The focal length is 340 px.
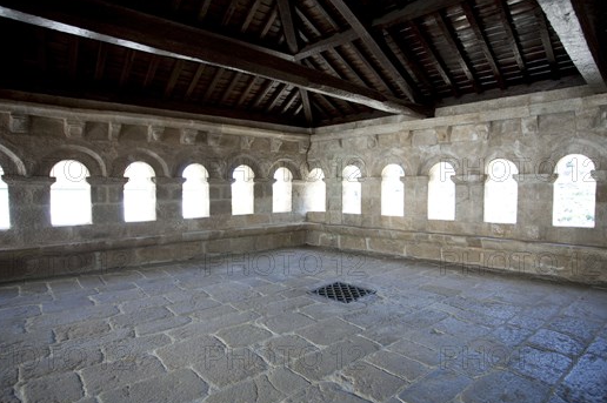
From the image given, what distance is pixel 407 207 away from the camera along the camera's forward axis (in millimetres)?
7428

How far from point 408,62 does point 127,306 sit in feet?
18.9

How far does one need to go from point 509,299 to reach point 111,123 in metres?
7.09

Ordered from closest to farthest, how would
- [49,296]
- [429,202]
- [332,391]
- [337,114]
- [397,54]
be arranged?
[332,391], [49,296], [397,54], [429,202], [337,114]

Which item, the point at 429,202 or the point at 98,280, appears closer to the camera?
the point at 98,280

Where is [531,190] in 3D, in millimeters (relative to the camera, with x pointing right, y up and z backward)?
(3963, 183, -5812)

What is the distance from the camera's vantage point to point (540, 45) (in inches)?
195

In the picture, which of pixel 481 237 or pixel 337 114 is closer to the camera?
pixel 481 237

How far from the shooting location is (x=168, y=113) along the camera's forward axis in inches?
273

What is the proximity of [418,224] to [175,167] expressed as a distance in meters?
5.24

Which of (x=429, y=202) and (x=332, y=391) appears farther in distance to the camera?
(x=429, y=202)

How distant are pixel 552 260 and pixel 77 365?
6.60m

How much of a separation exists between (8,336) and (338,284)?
153 inches

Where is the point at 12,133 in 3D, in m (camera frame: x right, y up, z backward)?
(-4.65, 1.09, -5.77)

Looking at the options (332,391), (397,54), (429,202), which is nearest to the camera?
(332,391)

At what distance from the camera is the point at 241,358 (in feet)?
10.0

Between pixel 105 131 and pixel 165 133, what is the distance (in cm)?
104

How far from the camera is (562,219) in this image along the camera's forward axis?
5642 millimetres

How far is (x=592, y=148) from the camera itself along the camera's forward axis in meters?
5.23

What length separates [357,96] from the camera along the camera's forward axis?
18.4ft

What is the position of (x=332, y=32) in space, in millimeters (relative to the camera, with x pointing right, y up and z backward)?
(489, 2826, -5741)

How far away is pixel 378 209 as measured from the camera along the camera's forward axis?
314 inches

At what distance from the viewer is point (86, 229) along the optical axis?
6394 mm
